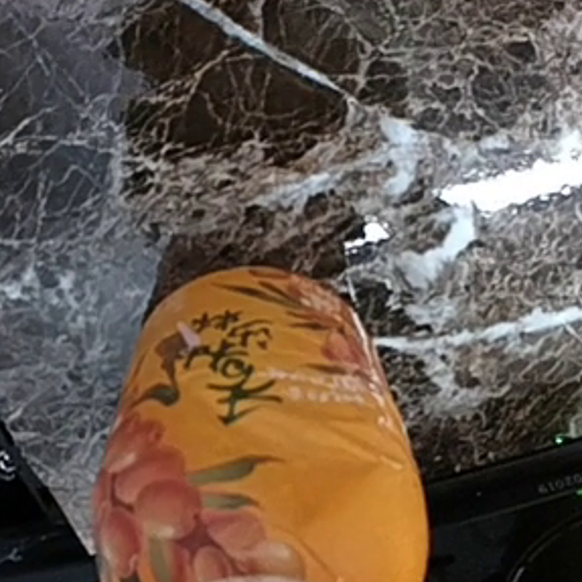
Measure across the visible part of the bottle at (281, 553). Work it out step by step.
Real size ≈ 5.5 cm
Edges: (100, 571), (425, 540)
Apparent size = √((425 − 100)² + (571 − 540)²) = 326 px
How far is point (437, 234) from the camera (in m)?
0.162
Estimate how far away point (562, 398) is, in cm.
18.3
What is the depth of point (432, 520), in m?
0.201
